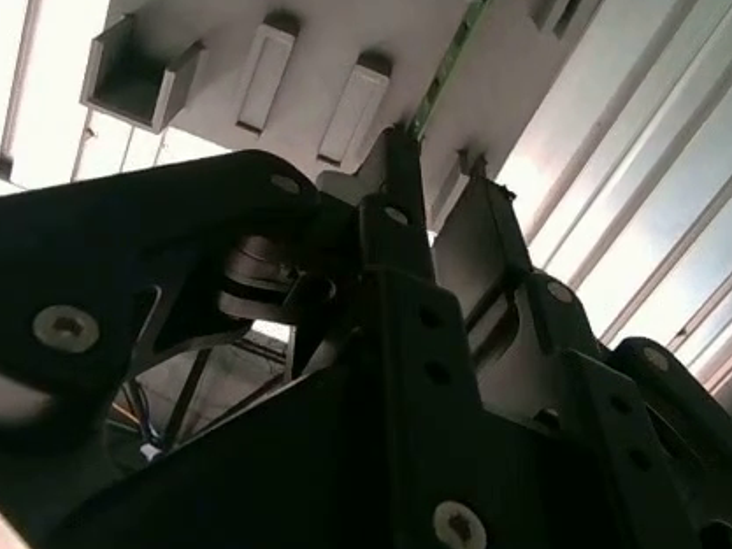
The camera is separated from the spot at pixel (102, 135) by 374 millimeters.
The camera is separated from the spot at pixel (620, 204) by 369 millimeters.
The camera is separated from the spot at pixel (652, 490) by 81 millimeters.
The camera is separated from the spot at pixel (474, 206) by 152 millimeters.
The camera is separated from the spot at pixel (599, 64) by 326 millimeters.
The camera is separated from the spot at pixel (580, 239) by 384 millimeters.
